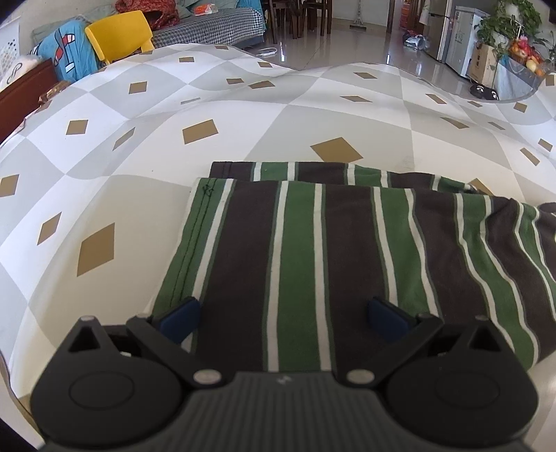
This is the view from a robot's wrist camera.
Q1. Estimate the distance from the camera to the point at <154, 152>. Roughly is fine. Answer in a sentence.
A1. I'd estimate 11 in.

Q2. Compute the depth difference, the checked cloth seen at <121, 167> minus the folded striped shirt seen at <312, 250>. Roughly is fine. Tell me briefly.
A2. Around 4 in, I think.

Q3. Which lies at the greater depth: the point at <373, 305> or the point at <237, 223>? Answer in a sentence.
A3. The point at <237, 223> sits farther back.

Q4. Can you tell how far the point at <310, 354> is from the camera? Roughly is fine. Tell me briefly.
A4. Looks like 5 in.

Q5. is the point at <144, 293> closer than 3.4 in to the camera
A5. no

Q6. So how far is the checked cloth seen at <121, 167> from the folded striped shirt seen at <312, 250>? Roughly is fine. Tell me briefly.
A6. Around 10 in, point to point.

